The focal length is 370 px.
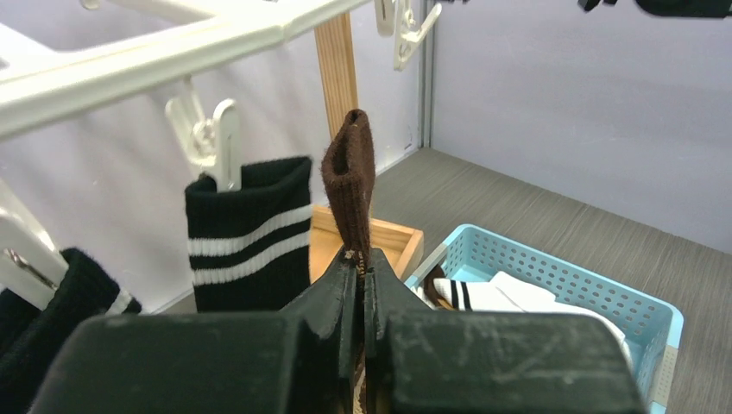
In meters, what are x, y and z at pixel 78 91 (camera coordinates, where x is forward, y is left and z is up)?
(0.121, 0.094, 0.038)

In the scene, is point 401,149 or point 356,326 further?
point 401,149

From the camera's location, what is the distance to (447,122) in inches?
36.44

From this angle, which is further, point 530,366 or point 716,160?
point 716,160

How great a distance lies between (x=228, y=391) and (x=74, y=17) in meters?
0.557

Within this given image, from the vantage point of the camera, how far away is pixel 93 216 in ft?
1.657

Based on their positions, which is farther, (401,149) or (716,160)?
(401,149)

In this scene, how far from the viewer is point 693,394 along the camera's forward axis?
44.5 centimetres

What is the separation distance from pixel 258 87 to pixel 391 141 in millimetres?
391

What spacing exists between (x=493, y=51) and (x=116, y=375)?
859 mm

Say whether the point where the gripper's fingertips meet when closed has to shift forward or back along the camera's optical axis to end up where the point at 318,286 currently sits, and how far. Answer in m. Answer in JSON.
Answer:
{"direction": "back", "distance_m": 0.050}

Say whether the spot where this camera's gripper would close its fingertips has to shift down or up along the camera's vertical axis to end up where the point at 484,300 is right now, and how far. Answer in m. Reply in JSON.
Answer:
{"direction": "down", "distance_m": 0.112}

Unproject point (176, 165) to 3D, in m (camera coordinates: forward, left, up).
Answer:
(0.562, 0.287, 0.067)

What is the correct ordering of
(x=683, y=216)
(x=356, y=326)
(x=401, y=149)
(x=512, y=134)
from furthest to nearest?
(x=401, y=149) > (x=512, y=134) > (x=683, y=216) > (x=356, y=326)

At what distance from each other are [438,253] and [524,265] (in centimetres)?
13.2

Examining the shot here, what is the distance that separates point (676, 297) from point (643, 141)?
0.271 meters

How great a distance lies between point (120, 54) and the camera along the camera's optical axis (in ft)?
0.432

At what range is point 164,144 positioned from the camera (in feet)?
1.765

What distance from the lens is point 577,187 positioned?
2.518 feet

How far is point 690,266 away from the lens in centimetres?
60.0

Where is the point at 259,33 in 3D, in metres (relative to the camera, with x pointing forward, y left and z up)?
(0.166, 0.048, 0.079)

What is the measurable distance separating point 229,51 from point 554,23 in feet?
2.295

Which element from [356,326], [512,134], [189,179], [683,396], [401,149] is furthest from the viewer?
[401,149]

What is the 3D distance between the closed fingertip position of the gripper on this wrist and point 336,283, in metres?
0.048

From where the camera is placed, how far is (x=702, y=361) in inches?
18.70

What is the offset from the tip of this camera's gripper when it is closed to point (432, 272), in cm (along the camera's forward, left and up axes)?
(39.5, -10.1, -7.5)

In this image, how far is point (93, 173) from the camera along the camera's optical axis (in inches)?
19.16
